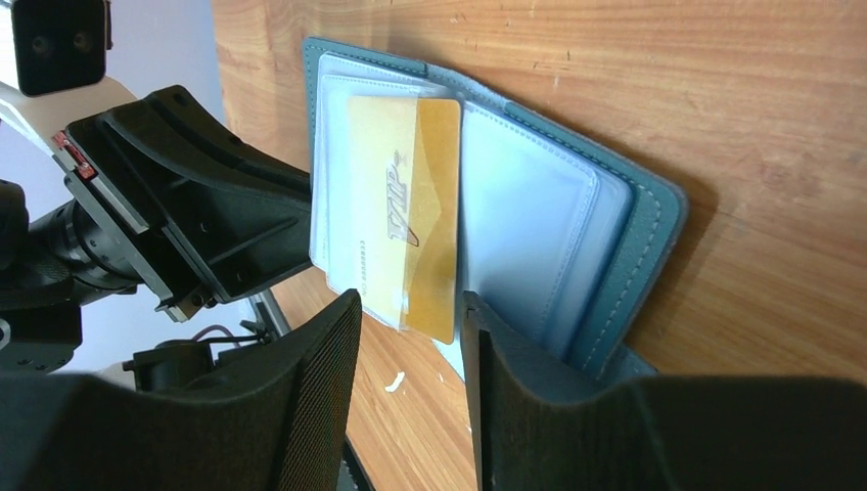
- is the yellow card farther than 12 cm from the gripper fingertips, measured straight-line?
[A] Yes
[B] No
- B
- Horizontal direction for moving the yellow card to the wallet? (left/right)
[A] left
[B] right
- B
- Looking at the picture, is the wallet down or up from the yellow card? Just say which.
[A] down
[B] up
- A
